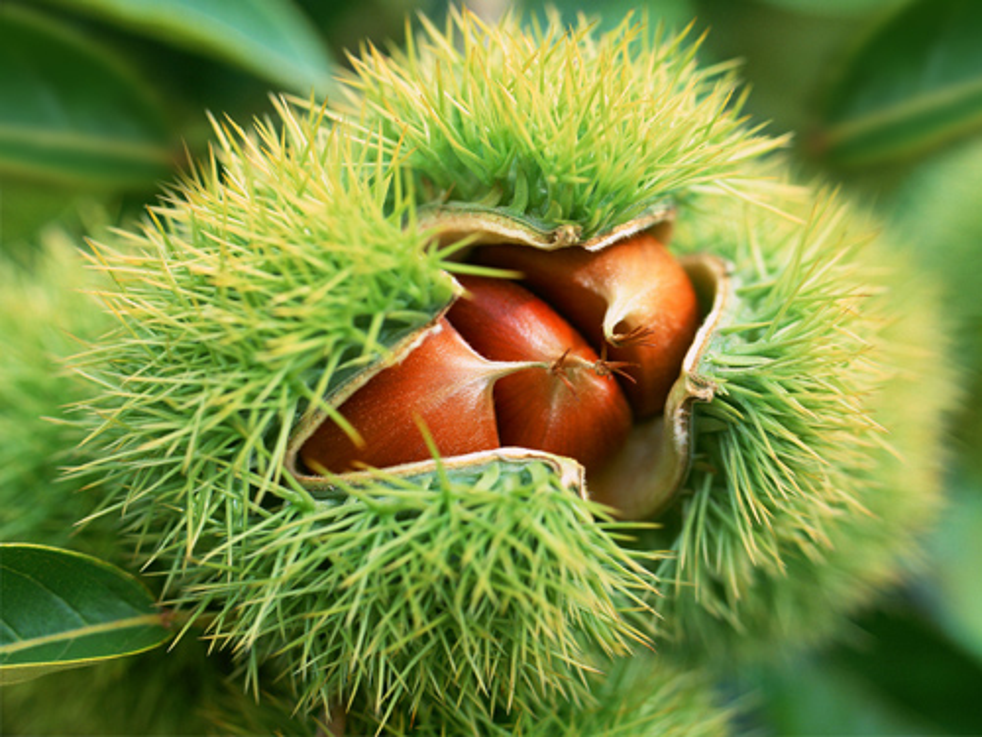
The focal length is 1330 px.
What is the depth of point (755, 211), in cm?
14.5
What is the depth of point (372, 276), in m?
0.116
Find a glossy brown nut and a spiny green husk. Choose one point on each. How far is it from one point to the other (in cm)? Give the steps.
Glossy brown nut: at (617, 305), depth ≈ 12.7 cm
Spiny green husk: at (236, 403), depth ≈ 11.4 cm
Gap across the image ≈ 3.5 cm
Depth gap = 12.7 - 11.4 = 1.3 cm
Total distance = √(gap across the image² + depth gap²) = √(3.5² + 1.3²) = 3.7 cm
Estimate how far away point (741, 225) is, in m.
0.143
